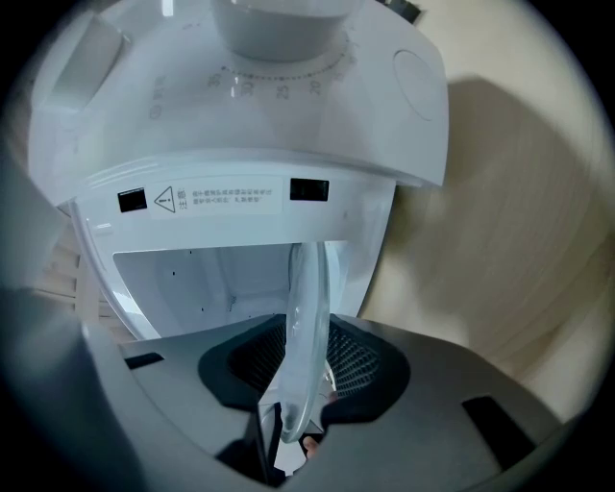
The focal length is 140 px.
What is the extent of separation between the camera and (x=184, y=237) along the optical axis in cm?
6.7

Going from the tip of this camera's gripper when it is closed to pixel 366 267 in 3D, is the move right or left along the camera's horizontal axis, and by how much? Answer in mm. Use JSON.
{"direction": "right", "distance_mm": 60}

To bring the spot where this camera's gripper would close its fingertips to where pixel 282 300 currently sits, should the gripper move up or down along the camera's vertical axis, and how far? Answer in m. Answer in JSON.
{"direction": "down", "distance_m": 0.107}

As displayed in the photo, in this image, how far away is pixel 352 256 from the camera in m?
0.109

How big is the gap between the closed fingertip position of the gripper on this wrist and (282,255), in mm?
279

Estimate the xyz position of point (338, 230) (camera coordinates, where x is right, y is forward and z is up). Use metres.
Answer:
(0.022, 0.094, 0.010)

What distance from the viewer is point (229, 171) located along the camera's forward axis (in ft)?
0.197

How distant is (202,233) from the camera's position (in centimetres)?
6.9

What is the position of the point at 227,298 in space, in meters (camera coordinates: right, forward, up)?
(-0.210, 0.350, -0.144)

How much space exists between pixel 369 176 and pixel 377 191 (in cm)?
1.3

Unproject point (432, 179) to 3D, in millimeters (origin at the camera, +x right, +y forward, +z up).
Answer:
(73, 63, 38)

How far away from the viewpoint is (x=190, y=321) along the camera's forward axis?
19.2 cm

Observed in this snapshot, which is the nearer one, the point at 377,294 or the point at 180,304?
the point at 377,294

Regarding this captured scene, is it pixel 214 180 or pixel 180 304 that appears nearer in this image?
pixel 214 180

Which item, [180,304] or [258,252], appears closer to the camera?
[180,304]

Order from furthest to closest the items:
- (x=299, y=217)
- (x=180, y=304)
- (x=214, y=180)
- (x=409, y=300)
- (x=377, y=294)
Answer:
1. (x=180, y=304)
2. (x=377, y=294)
3. (x=409, y=300)
4. (x=299, y=217)
5. (x=214, y=180)

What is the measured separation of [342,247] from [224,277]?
0.342 m

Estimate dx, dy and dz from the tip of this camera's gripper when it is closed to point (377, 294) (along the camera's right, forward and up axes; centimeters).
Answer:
(8.4, 3.5, 0.0)

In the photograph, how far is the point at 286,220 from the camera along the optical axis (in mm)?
81

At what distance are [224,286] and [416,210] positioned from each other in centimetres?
41.0

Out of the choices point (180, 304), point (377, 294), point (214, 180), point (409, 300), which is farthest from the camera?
point (180, 304)

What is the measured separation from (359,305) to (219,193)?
15.5cm

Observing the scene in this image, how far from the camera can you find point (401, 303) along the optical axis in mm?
112

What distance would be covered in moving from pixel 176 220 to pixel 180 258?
0.612ft

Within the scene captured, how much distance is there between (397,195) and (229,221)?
13.0 cm

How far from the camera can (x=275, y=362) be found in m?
0.085

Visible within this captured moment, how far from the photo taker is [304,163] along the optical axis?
65 mm
